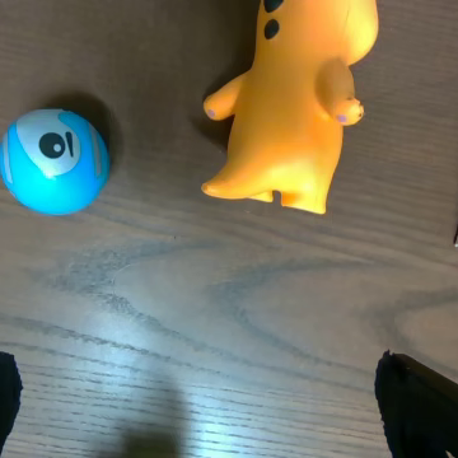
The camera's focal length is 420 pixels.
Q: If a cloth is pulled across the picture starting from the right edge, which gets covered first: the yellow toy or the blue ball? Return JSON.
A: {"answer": "the yellow toy"}
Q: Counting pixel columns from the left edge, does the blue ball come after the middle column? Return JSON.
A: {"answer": "no"}
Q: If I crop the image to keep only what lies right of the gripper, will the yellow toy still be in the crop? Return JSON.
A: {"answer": "yes"}
